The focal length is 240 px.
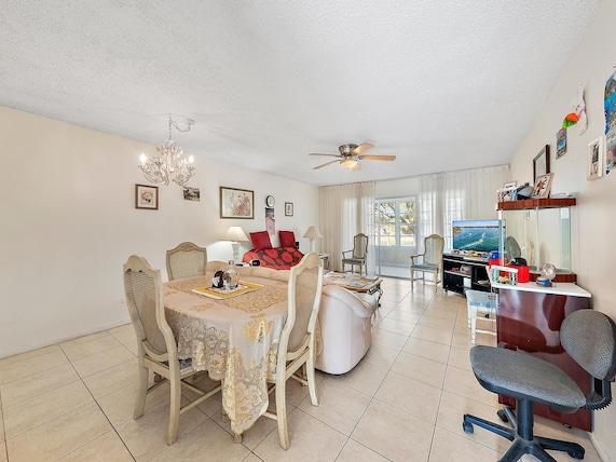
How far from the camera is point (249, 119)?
2.66m

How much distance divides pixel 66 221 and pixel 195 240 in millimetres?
1574

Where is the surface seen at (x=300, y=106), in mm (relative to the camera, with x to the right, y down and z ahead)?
(-83, -1248, 2386)

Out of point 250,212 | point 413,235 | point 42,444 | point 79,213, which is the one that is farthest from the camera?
point 413,235

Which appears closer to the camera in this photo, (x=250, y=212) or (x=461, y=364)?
(x=461, y=364)

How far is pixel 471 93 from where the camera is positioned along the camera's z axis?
2212mm

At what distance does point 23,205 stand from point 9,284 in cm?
81

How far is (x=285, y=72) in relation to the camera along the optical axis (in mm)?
1858

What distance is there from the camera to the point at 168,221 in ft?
11.7

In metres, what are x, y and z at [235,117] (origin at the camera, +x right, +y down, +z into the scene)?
(-0.80, -1.25, 2.60)

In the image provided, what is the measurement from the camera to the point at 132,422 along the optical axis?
5.12 feet

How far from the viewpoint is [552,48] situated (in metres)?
1.66

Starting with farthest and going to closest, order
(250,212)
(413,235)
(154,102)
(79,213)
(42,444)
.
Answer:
(413,235)
(250,212)
(79,213)
(154,102)
(42,444)

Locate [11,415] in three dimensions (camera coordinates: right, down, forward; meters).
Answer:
(-2.07, 1.28, 1.59)

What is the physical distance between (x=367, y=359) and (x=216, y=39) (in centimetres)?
290

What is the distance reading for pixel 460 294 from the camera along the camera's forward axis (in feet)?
14.6

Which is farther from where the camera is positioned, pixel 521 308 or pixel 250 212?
pixel 250 212

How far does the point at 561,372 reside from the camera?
4.37 ft

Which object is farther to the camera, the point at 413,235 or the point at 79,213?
the point at 413,235

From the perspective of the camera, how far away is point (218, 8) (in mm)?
1296

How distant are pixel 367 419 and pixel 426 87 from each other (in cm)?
264

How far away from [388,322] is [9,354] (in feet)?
13.8

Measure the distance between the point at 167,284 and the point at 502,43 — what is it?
3104mm
